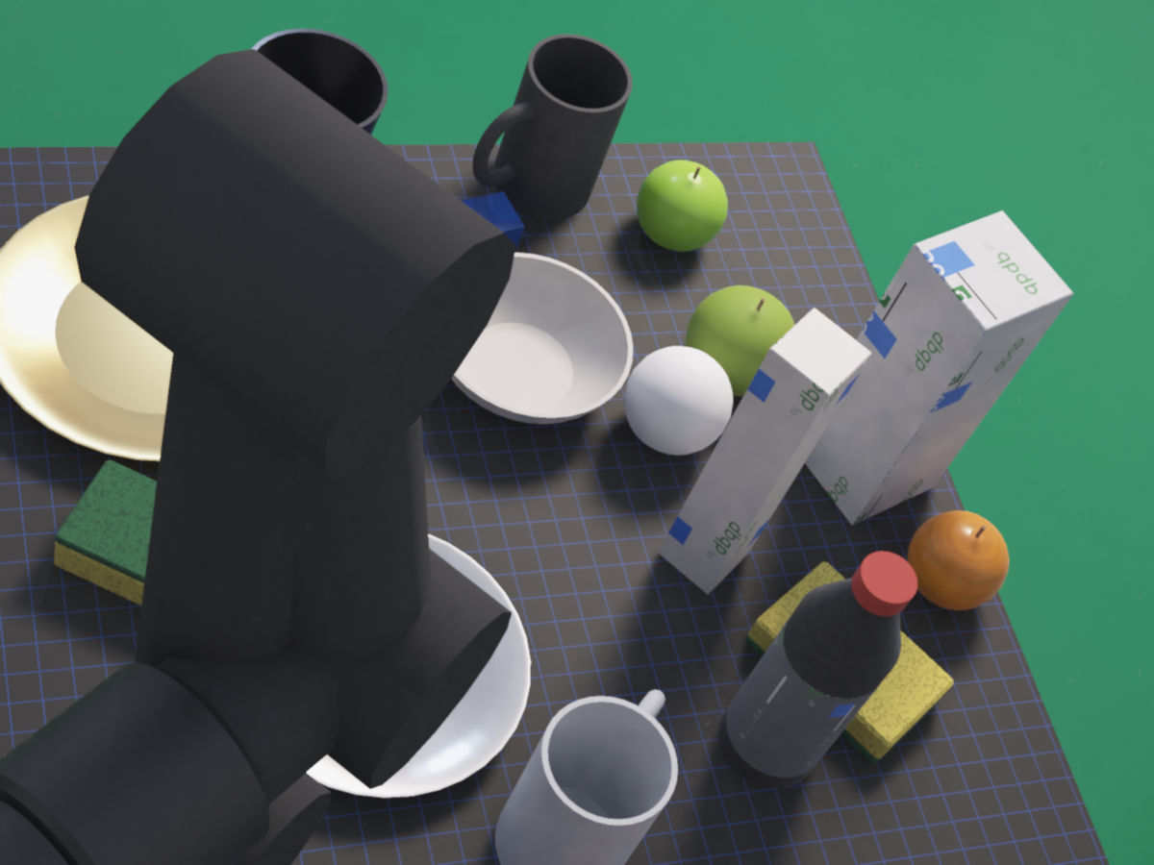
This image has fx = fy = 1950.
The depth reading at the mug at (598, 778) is 41.1 in.
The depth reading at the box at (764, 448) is 41.6 in.
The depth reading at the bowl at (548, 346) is 48.7 in.
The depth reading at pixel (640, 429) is 46.6 in.
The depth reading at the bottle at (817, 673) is 39.4 in.
